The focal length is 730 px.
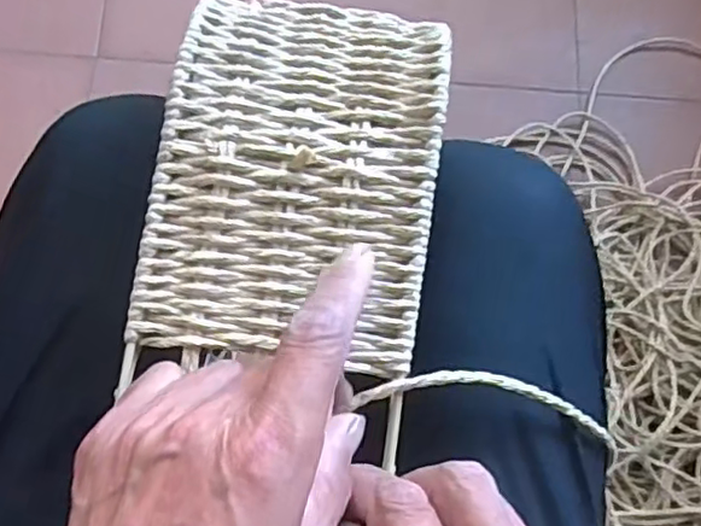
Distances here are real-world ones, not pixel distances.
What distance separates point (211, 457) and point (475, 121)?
2.403 ft

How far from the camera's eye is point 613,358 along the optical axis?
779 millimetres

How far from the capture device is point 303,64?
1.068 feet

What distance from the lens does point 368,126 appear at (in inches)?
12.26

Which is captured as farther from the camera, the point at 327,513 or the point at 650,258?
the point at 650,258

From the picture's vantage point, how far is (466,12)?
967 millimetres

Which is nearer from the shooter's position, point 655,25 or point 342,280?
point 342,280

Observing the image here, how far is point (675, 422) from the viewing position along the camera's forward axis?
72.6 cm

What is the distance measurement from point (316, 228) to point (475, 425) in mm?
109

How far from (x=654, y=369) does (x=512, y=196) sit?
1.665 ft

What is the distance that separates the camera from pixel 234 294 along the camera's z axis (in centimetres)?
29.4

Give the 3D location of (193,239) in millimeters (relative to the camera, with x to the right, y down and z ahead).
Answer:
(-65, -9, 297)

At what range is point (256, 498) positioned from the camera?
214mm

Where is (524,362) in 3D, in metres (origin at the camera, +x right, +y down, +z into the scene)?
(0.074, 0.044, 0.321)

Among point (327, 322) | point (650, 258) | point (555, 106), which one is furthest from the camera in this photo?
point (555, 106)

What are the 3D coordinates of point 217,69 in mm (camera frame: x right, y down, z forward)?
(-58, -83, 316)

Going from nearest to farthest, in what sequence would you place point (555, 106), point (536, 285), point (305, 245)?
point (305, 245) → point (536, 285) → point (555, 106)

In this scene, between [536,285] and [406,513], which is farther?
[536,285]

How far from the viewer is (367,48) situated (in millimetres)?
333

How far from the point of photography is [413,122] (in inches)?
12.19

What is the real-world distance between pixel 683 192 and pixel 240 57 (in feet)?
2.24

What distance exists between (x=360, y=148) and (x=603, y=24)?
0.77 meters

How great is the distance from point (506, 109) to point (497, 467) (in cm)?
65.8
